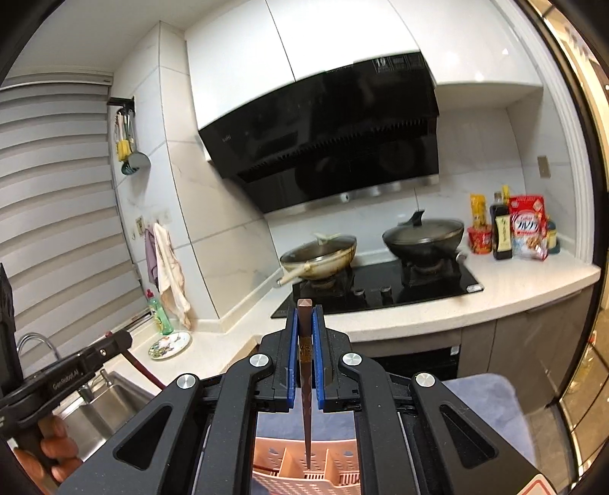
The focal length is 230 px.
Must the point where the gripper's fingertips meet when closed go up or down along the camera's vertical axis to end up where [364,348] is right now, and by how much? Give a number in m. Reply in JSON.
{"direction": "down", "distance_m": 0.242}

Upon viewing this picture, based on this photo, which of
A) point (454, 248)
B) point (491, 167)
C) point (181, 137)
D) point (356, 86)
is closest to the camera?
point (356, 86)

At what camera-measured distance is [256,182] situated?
1.052 meters

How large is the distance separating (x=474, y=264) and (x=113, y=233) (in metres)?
1.587

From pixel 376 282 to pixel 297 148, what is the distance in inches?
23.51

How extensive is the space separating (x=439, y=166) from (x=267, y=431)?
1.199 metres

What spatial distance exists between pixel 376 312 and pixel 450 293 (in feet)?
0.831

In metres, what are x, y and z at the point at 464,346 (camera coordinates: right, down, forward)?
(0.486, 0.276, 0.563)

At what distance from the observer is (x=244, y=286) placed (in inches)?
39.75

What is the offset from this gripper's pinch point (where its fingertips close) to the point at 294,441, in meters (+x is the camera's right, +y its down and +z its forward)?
(-0.018, 0.225, 0.128)

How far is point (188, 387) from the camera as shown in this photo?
0.059 meters

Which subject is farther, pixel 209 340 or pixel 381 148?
pixel 381 148

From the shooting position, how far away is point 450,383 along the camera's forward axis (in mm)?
402

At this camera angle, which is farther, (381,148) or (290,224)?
(290,224)

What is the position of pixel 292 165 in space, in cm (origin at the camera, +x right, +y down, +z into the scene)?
(-6.0, -39.1, 96.8)

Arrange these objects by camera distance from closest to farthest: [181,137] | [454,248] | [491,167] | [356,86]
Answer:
[356,86], [454,248], [181,137], [491,167]

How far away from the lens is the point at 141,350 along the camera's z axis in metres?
0.794

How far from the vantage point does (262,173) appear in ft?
3.279

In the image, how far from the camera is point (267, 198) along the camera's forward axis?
1.121m

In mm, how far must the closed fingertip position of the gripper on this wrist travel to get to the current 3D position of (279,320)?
738

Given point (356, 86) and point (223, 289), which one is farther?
point (223, 289)

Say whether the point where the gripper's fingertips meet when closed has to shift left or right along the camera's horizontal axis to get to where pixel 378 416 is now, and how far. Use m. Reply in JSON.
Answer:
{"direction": "right", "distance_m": 0.018}

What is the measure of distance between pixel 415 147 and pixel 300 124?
0.469 meters

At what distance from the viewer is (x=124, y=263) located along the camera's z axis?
878 millimetres

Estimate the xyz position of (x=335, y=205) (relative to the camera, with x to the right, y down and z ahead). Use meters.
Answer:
(0.147, -0.249, 1.149)

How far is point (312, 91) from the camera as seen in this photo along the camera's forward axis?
2.133 feet

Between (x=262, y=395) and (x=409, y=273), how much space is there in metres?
0.867
